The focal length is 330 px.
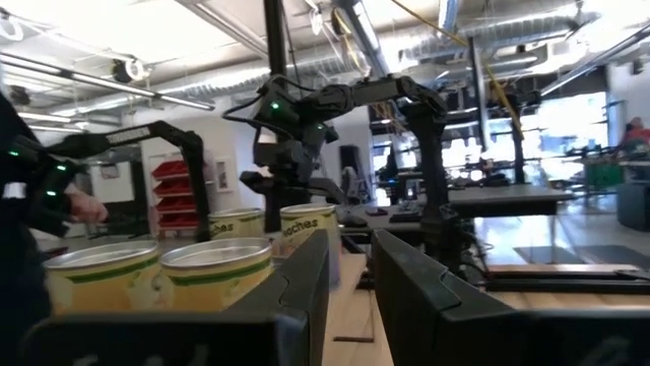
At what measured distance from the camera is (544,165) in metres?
5.42

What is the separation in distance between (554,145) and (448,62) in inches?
87.76

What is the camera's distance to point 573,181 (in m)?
5.17

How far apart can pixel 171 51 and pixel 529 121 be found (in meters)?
5.85

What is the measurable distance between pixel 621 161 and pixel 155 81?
7246 millimetres

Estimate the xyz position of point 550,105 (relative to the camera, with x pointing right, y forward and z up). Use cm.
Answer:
(380.4, 543.4, 133.5)

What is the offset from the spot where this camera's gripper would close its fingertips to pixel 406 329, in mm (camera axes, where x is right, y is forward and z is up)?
(9, -32, -15)

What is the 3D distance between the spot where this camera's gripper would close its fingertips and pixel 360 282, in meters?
0.70

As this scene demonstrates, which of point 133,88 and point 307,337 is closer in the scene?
point 307,337

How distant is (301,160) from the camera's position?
0.51 metres

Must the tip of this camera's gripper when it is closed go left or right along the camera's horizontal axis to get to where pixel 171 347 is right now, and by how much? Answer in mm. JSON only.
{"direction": "left", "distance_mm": 27}

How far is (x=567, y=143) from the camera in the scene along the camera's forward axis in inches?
210.57

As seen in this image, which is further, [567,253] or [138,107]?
[138,107]

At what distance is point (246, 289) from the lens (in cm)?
18.6

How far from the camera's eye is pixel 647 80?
15.383 feet

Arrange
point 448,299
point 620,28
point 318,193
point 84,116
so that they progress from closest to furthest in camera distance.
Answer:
point 448,299 → point 318,193 → point 620,28 → point 84,116

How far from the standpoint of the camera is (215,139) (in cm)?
598.8

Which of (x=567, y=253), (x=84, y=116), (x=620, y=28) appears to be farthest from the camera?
(x=84, y=116)

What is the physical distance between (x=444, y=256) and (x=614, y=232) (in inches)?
184.02

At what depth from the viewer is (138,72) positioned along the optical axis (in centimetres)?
494.5

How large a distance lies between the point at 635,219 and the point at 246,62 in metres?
5.81

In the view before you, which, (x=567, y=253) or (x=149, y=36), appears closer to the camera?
(x=567, y=253)

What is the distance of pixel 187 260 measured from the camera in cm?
20.3

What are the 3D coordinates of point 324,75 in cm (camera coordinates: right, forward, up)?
(3.4, 536.5, 178.6)

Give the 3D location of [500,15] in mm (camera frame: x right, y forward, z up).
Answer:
(2294, 4212, 2188)

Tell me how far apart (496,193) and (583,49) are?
5557 mm

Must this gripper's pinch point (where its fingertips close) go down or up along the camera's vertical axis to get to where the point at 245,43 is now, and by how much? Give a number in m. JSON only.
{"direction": "up", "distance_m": 1.848}
